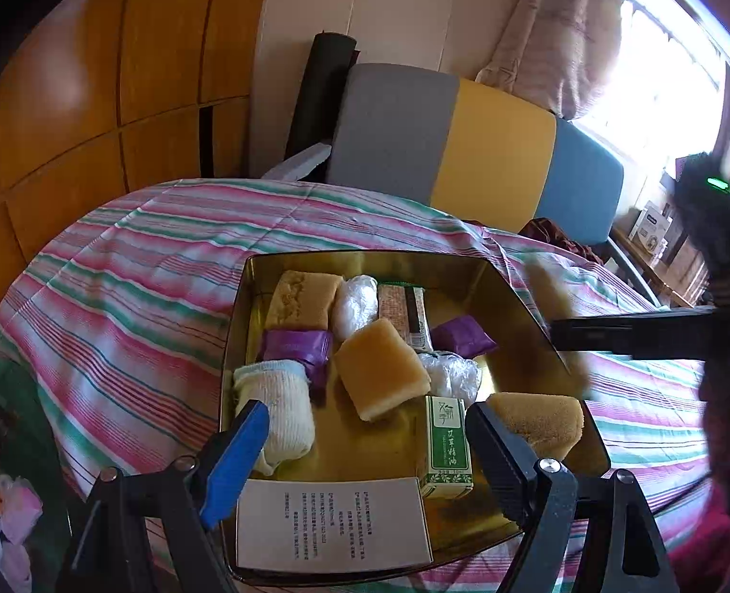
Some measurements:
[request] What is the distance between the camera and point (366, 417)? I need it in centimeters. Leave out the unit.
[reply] 18.6
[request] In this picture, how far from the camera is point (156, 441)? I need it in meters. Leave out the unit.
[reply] 0.164
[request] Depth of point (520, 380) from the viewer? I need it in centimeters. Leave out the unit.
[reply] 26.3
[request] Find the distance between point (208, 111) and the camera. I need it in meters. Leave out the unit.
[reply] 0.821
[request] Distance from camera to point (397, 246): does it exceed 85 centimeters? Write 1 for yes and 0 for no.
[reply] 0
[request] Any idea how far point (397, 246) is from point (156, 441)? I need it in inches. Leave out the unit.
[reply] 15.0
